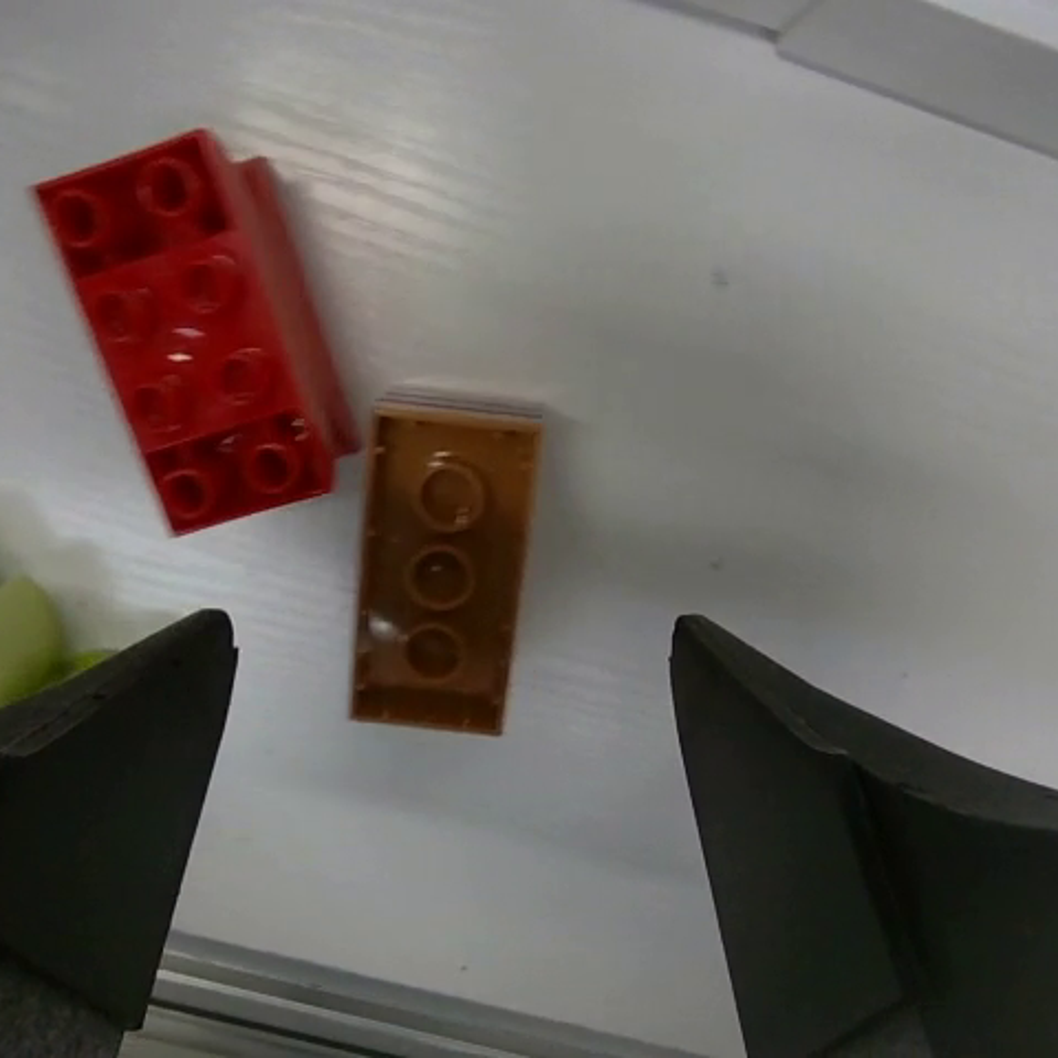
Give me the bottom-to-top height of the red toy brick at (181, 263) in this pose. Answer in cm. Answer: 4.1
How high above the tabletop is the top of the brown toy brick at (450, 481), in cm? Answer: 3.1
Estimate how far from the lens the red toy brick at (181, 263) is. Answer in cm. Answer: 14.2
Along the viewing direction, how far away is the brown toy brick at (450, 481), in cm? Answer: 16.3
